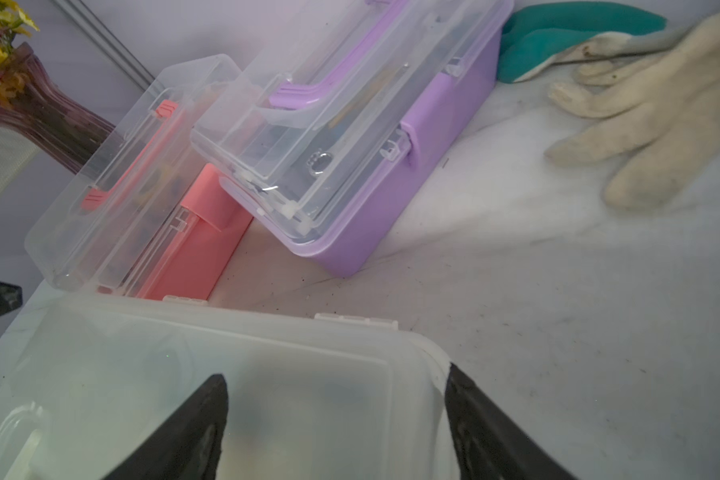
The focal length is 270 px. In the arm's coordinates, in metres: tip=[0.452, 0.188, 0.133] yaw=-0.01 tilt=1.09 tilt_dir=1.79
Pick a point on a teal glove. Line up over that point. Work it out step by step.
Teal glove: pixel (568, 33)
Where the gripper would land: (401, 408)
Error right in the picture ≈ 0.187 m
Error up in the picture ≈ 0.260 m
Picture right, in the arm's axes = (cos(yaw), sin(yaw)) = (cos(-0.01), sin(-0.01)) = (1.000, -0.010)
Picture up, in the arm's axes = (-sin(yaw), cos(yaw)) = (0.010, 1.000)
Move = error right · picture right + error up · picture up = 0.187 · (1.000, -0.010) + 0.260 · (0.010, 1.000) = (0.190, 0.258) m
Target = tip + move = (0.452, 0.188) + (0.190, 0.258) = (0.642, 0.446) m
Distance to move = √(0.190² + 0.258²) = 0.320 m
Lined up before moving (within 0.02 m)? 0.320 ≥ 0.02, so no
